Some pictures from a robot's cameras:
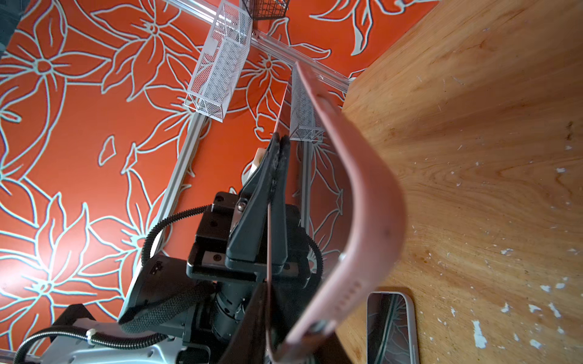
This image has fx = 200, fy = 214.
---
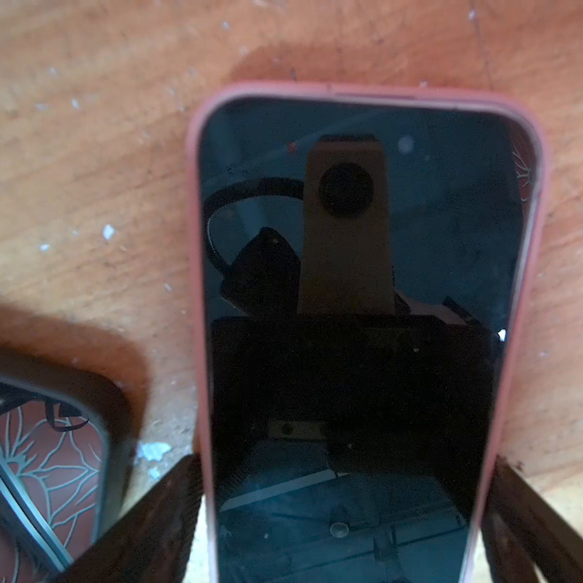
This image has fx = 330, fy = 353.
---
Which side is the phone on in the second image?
right

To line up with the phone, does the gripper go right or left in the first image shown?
right

